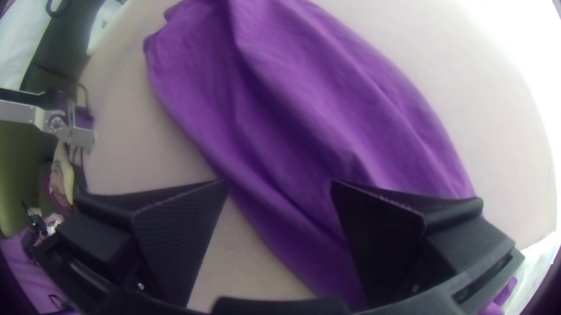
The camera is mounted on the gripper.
Prompt: Is the spot at (332, 130) or is the spot at (169, 62) the farther one from the camera? Tell me briefly.
Response: I'd go with the spot at (169, 62).

Prompt: Is the spot at (154, 142) or is the spot at (280, 129) the farther one from the camera? Tell me briefly.
Response: The spot at (154, 142), it's more distant.

Prompt: Based on this photo, what's the distance between the spot at (169, 62) and the spot at (258, 241), in inches? Tell me briefly.
Response: My estimate is 8.7in.

Prompt: Please report the distance between the lens and the spot at (258, 241). [inches] Tell me briefly.
Response: Maybe 6.9in.

Prompt: I need to know which is nearer the camera, the spot at (288, 37) or the spot at (189, 151). Tell me briefly.
Response: The spot at (288, 37), it seems.

Prompt: Measure how far the spot at (280, 129) and the spot at (154, 142) are from each other. [inches] Tell me briefly.
Response: It's about 6.9in.

